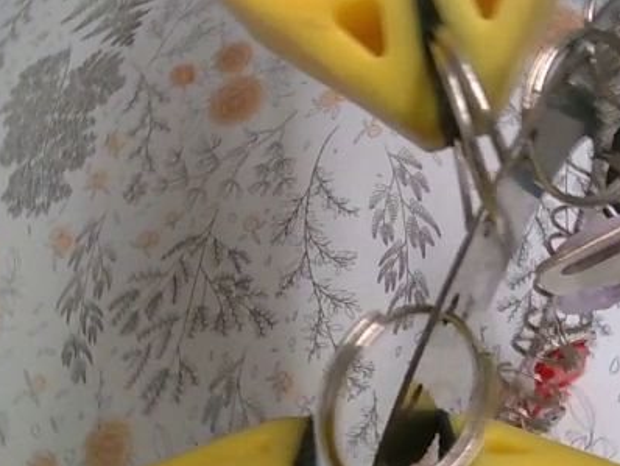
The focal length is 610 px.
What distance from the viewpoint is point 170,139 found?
1.340ft

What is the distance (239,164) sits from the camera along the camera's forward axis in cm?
37.8

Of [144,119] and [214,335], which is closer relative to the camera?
[214,335]

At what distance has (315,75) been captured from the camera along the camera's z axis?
0.073 metres

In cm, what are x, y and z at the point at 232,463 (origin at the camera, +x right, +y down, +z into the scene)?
(-0.9, 2.9, 7.7)

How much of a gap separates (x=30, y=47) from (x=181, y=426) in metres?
0.359

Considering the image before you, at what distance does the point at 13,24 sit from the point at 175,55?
0.617 ft

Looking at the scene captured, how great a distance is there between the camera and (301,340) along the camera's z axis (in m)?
0.311

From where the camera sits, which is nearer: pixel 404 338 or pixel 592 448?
pixel 592 448

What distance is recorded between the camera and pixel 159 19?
0.474m

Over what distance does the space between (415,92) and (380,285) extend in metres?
0.250

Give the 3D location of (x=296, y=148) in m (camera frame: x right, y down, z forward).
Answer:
(-0.008, -0.051, 0.369)

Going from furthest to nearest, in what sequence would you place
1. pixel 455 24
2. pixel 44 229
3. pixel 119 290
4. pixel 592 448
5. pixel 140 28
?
pixel 140 28, pixel 44 229, pixel 119 290, pixel 592 448, pixel 455 24

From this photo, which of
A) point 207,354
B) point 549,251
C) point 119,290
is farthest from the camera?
point 119,290

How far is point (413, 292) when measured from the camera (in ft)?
0.987

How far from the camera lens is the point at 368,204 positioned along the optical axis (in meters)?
0.333

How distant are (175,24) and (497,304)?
0.325m

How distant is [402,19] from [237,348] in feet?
0.905

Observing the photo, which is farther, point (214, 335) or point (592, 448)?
point (214, 335)

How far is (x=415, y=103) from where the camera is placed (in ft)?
0.211

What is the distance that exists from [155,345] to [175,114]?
16.2cm

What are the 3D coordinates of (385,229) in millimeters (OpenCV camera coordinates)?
(41, -2, 322)

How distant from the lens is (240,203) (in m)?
0.364
